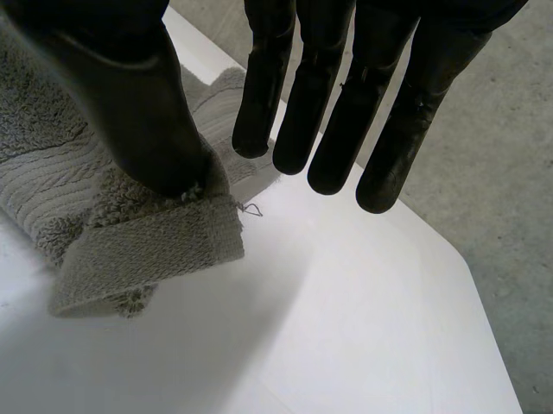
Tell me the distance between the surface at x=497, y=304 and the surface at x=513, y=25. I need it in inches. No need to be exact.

19 inches.

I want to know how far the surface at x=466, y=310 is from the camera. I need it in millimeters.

453 millimeters.

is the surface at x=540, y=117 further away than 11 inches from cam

Yep.

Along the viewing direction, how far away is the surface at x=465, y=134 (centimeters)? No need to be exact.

58 centimeters.

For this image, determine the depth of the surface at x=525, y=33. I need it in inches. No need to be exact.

20 inches.

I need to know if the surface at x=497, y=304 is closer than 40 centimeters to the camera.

Nope.

